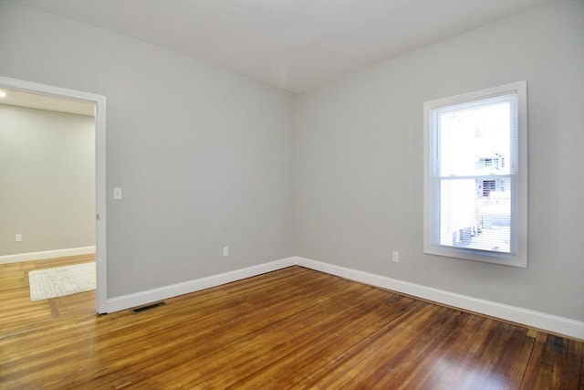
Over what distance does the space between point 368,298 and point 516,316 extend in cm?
140

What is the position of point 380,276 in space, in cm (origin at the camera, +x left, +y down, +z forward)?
(-116, 107, 368)

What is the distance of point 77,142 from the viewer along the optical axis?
18.1 ft

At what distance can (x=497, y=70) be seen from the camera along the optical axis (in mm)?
2754

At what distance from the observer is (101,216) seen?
2.89 metres

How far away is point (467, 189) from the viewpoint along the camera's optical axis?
9.72 feet

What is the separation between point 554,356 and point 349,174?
2704mm

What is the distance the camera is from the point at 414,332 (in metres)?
2.52

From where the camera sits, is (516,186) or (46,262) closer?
(516,186)

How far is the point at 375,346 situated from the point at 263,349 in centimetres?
92

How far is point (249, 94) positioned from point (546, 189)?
365 centimetres

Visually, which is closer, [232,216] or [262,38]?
[262,38]

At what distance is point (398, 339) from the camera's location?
94.2 inches

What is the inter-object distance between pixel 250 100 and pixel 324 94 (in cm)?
116

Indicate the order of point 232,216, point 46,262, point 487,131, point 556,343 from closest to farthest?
1. point 556,343
2. point 487,131
3. point 232,216
4. point 46,262

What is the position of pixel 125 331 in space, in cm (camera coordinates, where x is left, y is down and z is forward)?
(151, 123, 252)

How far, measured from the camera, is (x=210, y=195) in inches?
147

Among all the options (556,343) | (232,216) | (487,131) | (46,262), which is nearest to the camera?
(556,343)

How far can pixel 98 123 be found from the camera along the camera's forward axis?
2885 millimetres

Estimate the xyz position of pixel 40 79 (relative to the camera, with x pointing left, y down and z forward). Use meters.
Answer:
(2.33, -1.07, 2.58)

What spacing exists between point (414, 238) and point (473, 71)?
6.28 ft

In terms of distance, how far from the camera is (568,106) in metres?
2.40

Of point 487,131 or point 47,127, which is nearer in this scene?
point 487,131
